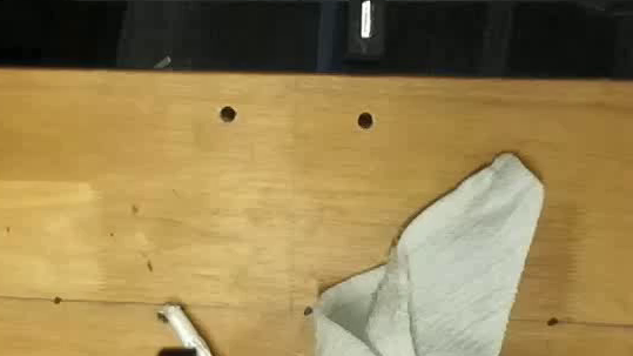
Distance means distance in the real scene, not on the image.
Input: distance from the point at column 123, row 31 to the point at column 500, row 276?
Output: 105.4cm
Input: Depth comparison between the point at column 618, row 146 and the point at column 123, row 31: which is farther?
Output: the point at column 123, row 31
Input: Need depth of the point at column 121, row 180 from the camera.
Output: 52.4cm
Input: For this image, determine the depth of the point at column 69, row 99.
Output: 51.7cm
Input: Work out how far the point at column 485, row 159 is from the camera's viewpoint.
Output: 50.8cm
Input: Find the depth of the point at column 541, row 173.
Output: 50.7cm
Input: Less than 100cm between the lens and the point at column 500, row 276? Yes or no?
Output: yes
